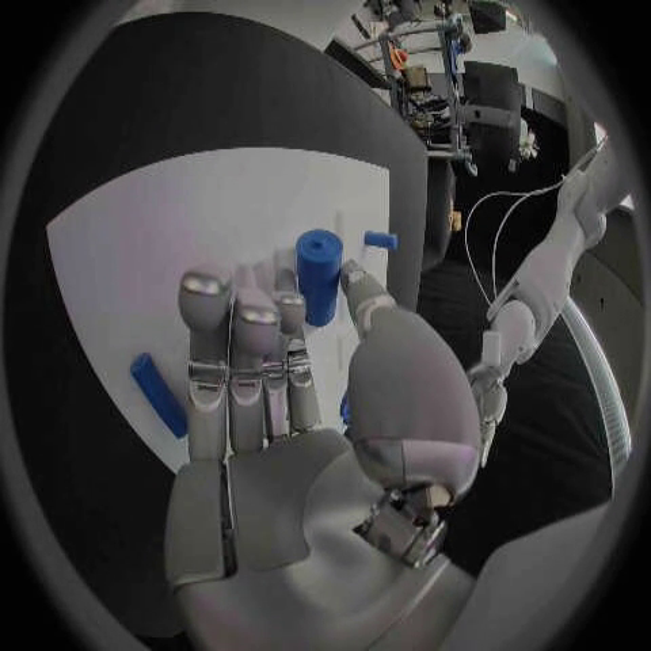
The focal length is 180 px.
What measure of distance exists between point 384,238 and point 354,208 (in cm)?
4.7

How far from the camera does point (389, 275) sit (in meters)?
0.351

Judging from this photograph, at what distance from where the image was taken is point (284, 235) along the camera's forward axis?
14.1cm

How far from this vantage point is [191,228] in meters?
0.088

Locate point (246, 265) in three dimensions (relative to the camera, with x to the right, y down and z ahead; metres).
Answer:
(-0.053, -0.034, 0.122)

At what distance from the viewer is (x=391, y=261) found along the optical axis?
33.8 centimetres

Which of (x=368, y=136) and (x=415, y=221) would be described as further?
(x=415, y=221)

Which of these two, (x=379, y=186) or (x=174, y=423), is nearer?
(x=174, y=423)

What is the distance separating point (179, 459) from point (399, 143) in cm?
48.7

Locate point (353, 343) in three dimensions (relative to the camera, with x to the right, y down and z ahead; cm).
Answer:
(5.1, 2.4, 27.3)

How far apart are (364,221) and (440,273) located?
247.2cm

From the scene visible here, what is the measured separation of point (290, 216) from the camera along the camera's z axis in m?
0.140

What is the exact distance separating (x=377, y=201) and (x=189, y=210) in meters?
0.249

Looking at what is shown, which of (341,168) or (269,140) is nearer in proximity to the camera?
(269,140)

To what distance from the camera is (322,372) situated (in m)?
0.230

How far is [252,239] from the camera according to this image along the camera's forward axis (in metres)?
0.121

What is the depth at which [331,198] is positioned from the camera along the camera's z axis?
0.559 ft
